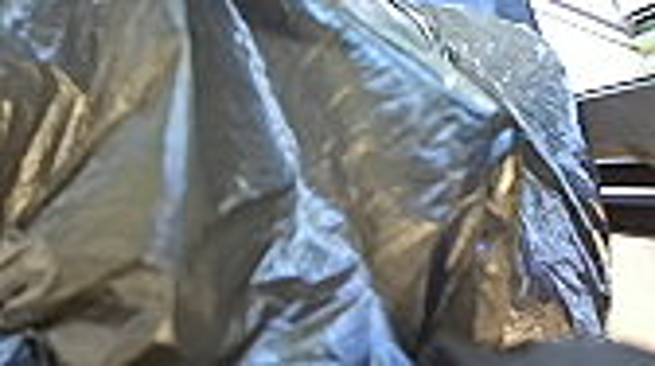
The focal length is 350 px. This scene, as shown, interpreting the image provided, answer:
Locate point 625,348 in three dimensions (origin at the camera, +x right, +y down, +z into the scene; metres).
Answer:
(0.049, 0.027, 0.058)

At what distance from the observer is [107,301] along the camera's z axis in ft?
0.25

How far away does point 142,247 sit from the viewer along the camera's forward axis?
0.08 m

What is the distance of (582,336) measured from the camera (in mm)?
125

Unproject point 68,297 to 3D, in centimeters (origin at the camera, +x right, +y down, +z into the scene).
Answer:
(-5.6, 2.5, 7.6)

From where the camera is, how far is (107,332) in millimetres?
74

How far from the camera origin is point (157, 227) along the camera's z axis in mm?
80

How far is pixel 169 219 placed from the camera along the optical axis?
3.22 inches

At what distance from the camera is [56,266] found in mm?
78

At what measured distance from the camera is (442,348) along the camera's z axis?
80mm

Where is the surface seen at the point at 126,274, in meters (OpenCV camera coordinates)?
(-0.043, 0.020, 0.076)

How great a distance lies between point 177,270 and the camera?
7.9cm
